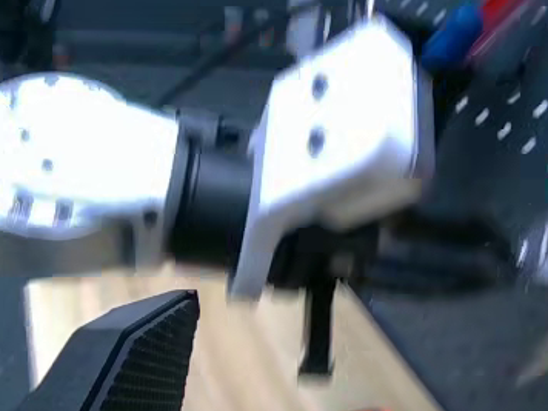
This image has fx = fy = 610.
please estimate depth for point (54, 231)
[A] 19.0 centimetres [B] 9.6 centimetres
[A] 19.0 centimetres
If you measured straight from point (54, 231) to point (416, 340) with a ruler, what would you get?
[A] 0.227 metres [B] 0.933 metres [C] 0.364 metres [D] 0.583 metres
[C] 0.364 metres
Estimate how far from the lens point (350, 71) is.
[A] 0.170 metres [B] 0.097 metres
[A] 0.170 metres
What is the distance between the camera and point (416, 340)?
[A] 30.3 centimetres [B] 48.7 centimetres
[B] 48.7 centimetres
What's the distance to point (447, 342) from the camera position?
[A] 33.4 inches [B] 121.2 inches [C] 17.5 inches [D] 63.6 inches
[C] 17.5 inches
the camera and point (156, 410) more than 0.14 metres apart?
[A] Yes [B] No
[B] No
